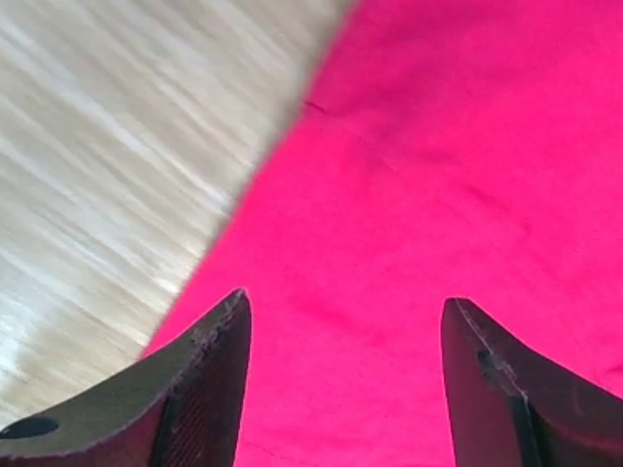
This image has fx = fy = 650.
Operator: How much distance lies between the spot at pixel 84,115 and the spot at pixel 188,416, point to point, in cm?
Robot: Estimated: 14.3 centimeters.
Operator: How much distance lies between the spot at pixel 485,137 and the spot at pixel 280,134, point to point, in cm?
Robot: Estimated: 7.0 centimeters.
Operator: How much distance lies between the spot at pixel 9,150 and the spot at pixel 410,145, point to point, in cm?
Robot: Estimated: 13.0 centimeters.
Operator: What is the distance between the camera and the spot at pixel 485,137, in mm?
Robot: The depth is 217 millimeters.
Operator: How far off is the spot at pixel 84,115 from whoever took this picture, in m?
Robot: Roughly 0.209 meters.
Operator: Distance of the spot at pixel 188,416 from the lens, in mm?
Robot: 92 millimeters from the camera.
